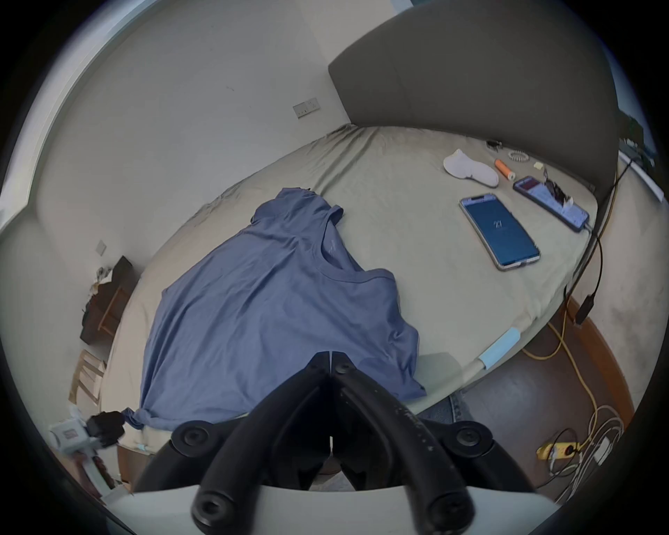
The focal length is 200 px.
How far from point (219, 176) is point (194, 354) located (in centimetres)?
131.9

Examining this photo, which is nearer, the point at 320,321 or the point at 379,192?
the point at 320,321

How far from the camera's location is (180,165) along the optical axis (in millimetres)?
996

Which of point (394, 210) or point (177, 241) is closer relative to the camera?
point (394, 210)

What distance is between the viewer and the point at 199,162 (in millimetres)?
1048

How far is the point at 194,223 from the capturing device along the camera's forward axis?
41.17 inches

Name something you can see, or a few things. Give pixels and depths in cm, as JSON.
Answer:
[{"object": "bed", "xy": [416, 231], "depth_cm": 28.7}, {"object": "blue short-sleeved shirt", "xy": [276, 307], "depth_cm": 28.9}]

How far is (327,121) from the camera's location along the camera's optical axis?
1161 mm

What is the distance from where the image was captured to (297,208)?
1.498 feet

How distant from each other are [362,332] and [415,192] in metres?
0.294

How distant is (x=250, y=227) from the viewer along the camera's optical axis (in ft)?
1.702

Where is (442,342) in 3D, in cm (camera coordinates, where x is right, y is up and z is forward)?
(11.0, -7.6, 17.4)

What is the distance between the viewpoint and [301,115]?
108.8cm

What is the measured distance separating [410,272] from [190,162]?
5.069ft

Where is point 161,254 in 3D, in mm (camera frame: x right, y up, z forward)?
(-1232, 95, 1053)

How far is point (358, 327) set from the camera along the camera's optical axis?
21.5 cm

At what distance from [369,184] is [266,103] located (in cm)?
116.6

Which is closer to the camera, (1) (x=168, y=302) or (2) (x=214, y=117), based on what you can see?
(1) (x=168, y=302)
